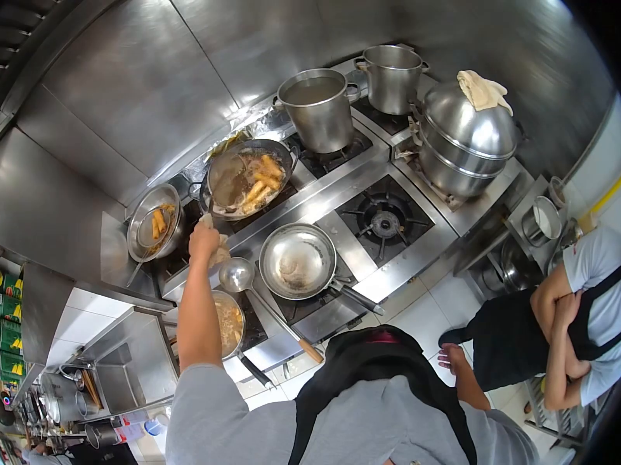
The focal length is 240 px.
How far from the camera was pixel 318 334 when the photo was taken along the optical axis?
2.694 feet

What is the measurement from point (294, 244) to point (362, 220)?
0.303 m

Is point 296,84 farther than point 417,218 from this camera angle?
No

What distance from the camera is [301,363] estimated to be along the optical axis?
61.10 inches

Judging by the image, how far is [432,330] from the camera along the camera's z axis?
1.349 metres

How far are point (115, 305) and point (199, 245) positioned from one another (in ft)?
1.874

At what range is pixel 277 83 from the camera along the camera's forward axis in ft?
3.324

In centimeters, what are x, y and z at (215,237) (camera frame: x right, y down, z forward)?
(-24.5, 1.2, 58.5)

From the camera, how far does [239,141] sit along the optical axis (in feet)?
3.254

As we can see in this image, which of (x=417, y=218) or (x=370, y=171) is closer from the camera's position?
(x=417, y=218)

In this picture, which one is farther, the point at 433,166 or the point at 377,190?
the point at 377,190

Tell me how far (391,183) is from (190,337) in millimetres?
940

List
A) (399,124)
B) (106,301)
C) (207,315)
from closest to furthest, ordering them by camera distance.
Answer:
(207,315)
(106,301)
(399,124)

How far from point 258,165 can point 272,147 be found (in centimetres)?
10.8

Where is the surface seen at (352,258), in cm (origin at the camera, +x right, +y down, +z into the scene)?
(15.9, 9.5, 89.0)

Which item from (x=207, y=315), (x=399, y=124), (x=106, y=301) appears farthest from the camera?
(x=399, y=124)

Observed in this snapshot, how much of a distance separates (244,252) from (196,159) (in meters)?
0.473

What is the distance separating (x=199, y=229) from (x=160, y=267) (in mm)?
576

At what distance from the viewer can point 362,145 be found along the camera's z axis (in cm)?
95.9

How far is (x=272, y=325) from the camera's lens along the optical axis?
2.785ft

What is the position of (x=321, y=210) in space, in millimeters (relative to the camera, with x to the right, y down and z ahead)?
(47, -96, 1036)

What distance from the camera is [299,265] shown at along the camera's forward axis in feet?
2.979

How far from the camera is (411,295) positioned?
1.562m
